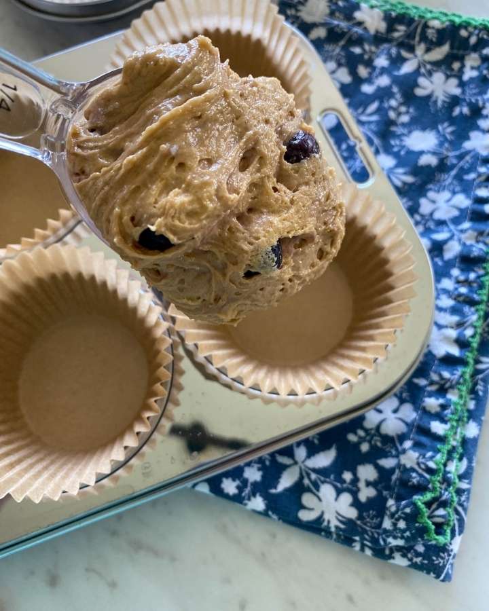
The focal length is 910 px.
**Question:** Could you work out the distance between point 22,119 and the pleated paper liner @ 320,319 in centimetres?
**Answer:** approximately 11.1 cm

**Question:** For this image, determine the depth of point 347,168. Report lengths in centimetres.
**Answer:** approximately 30.5 cm

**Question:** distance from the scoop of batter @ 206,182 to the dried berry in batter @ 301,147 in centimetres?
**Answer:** approximately 3.0 cm

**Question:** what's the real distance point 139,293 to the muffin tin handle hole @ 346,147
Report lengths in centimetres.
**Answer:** approximately 9.1 cm

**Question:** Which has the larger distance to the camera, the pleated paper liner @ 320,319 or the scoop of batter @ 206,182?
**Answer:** the pleated paper liner

